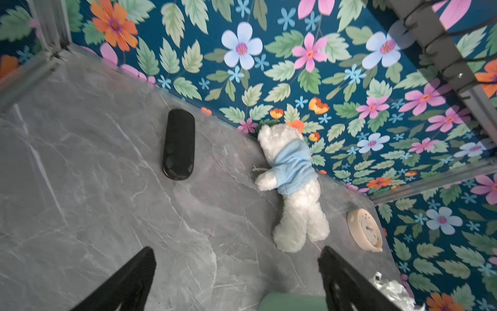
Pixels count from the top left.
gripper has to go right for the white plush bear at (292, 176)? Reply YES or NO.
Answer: YES
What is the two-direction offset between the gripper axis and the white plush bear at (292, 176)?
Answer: right by 12.7cm, down by 14.4cm
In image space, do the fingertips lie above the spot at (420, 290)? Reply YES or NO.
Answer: YES
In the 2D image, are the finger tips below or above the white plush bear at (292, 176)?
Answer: below
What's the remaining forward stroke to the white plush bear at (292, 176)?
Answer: 29.3cm
